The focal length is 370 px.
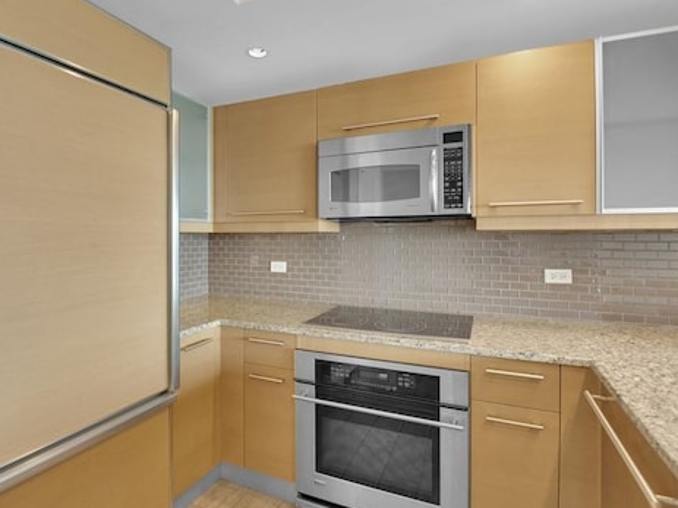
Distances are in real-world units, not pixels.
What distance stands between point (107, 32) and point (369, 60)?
4.02 feet

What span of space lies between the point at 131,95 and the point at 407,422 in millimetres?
1685

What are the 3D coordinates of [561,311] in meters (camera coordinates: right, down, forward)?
(1.14, 0.29, 2.00)

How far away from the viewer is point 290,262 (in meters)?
2.57

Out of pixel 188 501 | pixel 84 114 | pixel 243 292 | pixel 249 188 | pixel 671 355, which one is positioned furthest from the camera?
pixel 243 292

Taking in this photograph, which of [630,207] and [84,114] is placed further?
[630,207]

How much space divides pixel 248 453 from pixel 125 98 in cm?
176

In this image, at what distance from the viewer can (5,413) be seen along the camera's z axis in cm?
93

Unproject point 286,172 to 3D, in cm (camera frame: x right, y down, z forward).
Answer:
(-32, -49, 218)

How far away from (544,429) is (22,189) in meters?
1.89

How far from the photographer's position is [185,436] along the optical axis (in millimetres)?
1804

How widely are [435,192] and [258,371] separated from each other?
1.26 m

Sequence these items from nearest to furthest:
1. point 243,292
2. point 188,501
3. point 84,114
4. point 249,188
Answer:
point 84,114
point 188,501
point 249,188
point 243,292

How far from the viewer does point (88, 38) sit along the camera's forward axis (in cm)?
110

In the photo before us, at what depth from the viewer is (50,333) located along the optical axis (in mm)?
1030

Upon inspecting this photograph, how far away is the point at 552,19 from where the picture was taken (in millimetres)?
1593

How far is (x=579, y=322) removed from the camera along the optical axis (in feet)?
6.40

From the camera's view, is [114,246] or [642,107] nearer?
[114,246]

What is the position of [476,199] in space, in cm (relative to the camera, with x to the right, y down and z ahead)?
(65, -26, 180)

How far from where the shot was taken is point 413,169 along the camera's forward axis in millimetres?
1852

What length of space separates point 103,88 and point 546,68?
69.9 inches

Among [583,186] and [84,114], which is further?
[583,186]

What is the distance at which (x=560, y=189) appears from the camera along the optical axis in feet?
5.51
